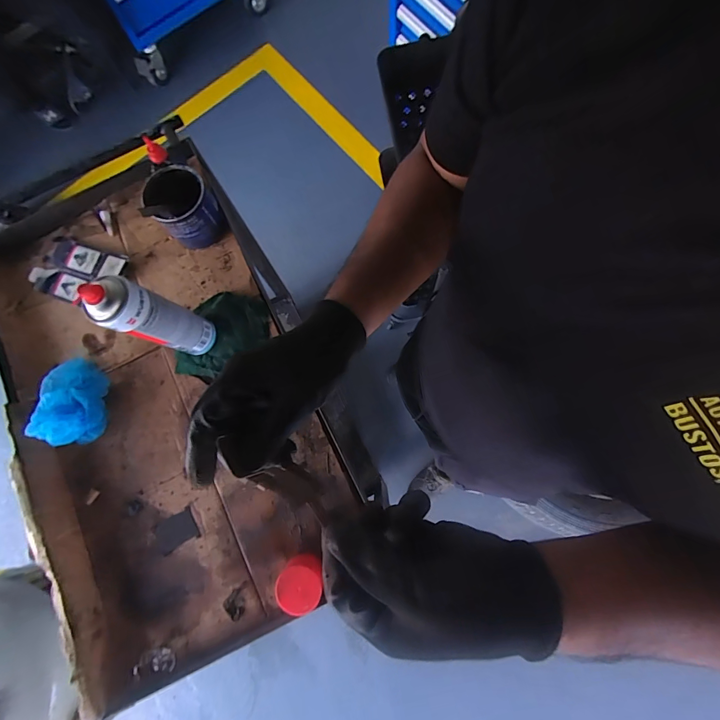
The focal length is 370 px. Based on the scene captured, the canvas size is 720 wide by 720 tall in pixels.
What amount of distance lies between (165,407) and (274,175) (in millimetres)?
1377

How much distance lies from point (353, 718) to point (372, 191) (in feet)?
6.842

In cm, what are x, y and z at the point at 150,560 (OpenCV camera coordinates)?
(-32.8, 31.3, 57.8)

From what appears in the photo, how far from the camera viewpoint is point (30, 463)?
1.939ft

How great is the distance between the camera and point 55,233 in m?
0.706

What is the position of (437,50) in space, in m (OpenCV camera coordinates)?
(0.164, -0.657, 0.786)

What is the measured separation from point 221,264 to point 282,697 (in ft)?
4.835

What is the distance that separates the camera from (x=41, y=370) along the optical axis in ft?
2.125

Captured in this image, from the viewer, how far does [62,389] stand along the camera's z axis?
603mm

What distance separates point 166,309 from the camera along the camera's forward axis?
0.520 m

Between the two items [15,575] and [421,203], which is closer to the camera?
[421,203]

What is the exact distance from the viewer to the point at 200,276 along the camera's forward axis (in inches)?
26.32

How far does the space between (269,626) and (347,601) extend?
1.298 feet

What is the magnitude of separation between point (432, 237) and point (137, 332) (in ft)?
1.317

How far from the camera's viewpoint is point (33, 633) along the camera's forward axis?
710 mm

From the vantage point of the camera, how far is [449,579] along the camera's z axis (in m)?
0.215

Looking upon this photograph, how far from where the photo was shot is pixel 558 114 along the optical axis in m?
0.181

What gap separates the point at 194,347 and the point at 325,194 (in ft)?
4.458

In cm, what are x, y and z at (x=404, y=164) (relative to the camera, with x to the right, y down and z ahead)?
(4.4, -19.4, 36.7)

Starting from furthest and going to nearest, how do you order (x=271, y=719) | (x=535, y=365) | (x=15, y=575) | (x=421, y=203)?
(x=271, y=719) → (x=15, y=575) → (x=421, y=203) → (x=535, y=365)

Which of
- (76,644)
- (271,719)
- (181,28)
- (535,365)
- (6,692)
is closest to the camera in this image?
(535,365)

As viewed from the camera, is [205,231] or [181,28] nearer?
[205,231]

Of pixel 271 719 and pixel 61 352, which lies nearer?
pixel 61 352
